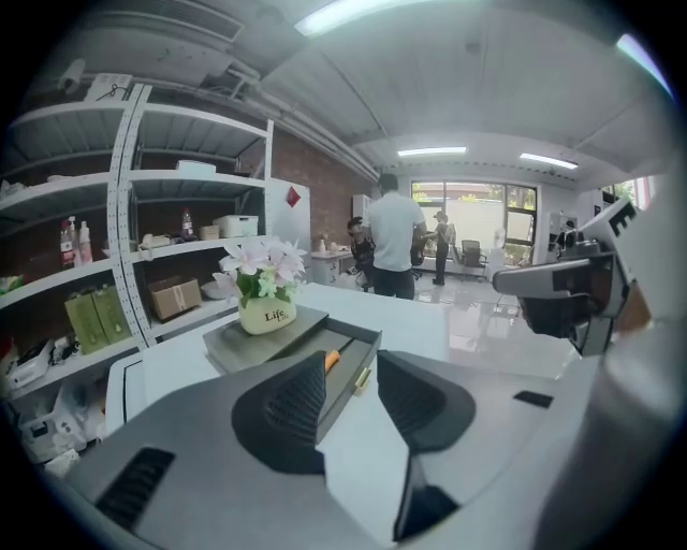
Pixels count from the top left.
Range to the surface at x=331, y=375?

around 25.9 cm

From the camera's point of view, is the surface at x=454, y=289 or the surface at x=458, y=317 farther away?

the surface at x=454, y=289

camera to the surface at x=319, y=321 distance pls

around 36.5 cm

